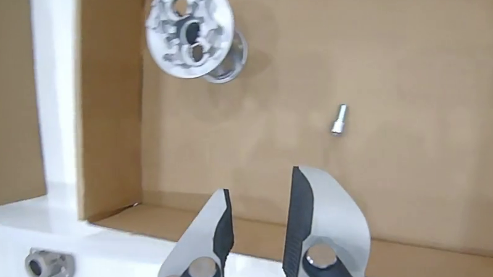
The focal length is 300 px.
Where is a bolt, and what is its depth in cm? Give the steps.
Pixel: (338, 120)
Endpoints: (335, 136), (345, 104)
Span in the image = √((345 − 335)² + (136 − 104)²) = 34 px
Physical span ≈ 2.5 cm
Depth = focal length × physical span / span in the image = 300 × 2.5 / 34 = 22.1 cm
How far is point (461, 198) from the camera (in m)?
0.211
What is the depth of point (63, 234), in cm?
31.1
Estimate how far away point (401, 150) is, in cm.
21.6
